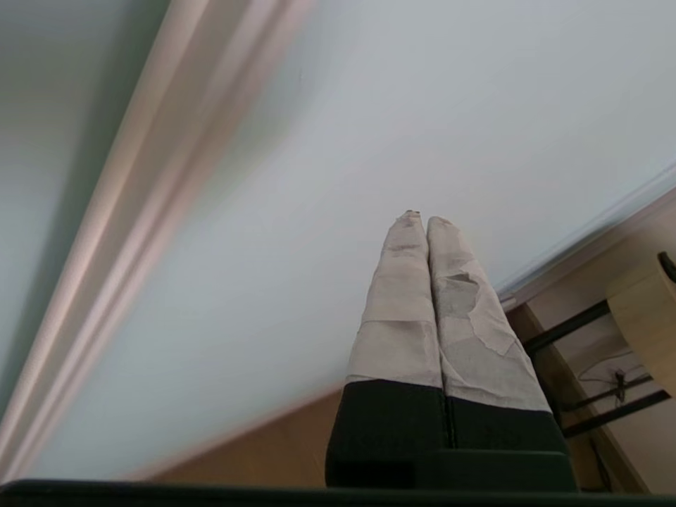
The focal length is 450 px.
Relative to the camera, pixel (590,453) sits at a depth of 147 cm.
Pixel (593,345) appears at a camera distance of 152 cm.
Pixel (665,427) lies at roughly 138 cm from the camera.
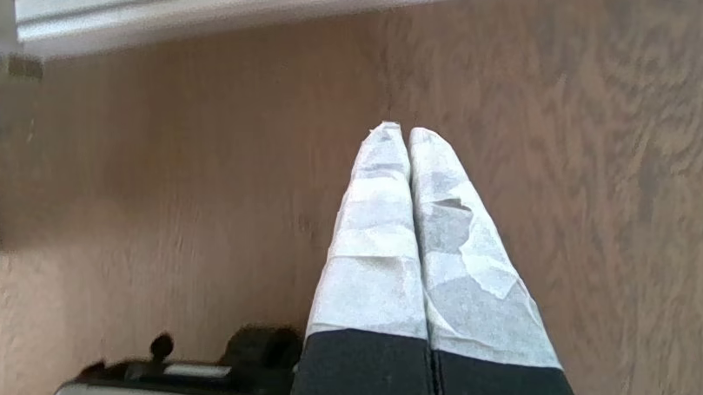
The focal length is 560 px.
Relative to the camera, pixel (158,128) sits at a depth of 82 cm.
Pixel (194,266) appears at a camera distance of 81 cm.
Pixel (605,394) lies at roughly 65 cm from the camera.
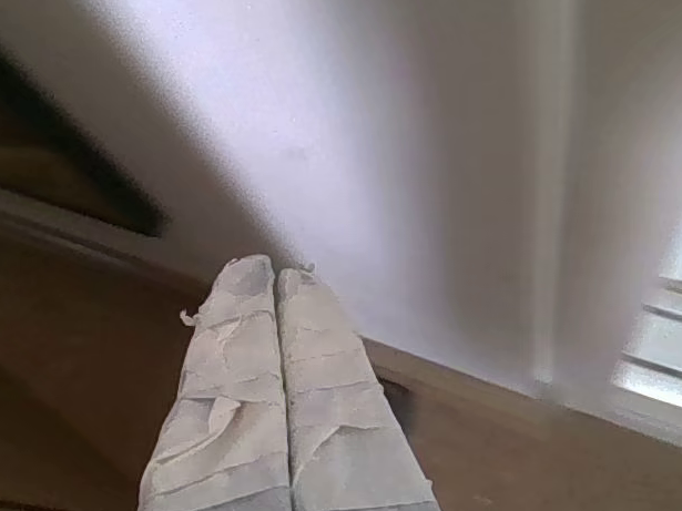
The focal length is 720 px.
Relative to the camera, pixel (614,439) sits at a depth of 62 cm.
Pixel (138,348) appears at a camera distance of 75 cm.
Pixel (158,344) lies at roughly 76 cm from the camera.
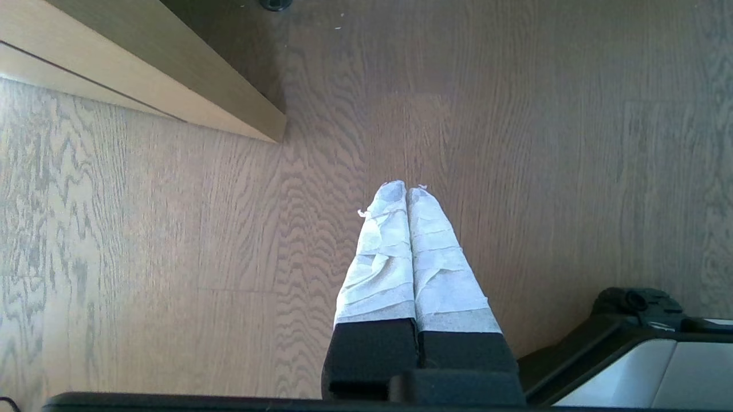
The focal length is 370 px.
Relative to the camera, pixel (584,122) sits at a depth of 59 cm.
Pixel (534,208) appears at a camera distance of 59 cm.
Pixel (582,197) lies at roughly 59 cm from the camera.
